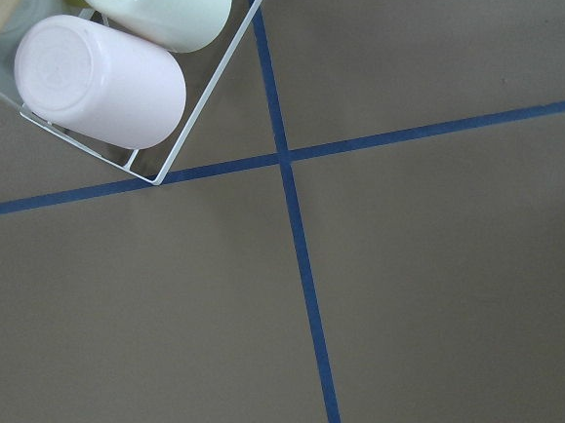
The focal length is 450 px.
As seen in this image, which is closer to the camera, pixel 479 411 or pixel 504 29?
pixel 479 411

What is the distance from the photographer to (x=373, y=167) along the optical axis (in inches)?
15.72

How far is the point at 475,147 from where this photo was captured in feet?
1.317

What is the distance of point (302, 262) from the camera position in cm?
39.1

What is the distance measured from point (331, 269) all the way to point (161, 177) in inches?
6.57

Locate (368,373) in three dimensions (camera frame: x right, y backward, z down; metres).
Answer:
(0.072, -0.381, 0.136)

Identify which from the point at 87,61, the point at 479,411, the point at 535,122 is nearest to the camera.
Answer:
the point at 87,61

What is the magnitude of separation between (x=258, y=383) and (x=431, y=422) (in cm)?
14.7

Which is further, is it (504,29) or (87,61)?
(504,29)

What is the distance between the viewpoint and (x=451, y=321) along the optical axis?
1.266 ft

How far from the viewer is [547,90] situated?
407mm

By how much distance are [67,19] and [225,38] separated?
193 mm

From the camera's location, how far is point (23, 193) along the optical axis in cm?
39.6

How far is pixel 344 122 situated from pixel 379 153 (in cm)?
4.1

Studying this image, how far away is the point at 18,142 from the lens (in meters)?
0.401

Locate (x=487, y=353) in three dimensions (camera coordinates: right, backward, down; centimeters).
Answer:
(17.2, -38.3, 12.0)

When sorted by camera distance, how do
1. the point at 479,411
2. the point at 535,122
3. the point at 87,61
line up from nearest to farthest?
the point at 87,61 < the point at 479,411 < the point at 535,122

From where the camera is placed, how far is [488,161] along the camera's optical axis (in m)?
0.400

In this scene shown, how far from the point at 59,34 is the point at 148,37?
2.59 inches

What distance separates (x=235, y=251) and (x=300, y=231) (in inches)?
2.30

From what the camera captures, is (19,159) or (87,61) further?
(19,159)

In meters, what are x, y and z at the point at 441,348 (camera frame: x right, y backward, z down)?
(0.134, -0.383, 0.115)

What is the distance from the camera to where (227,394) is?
379mm
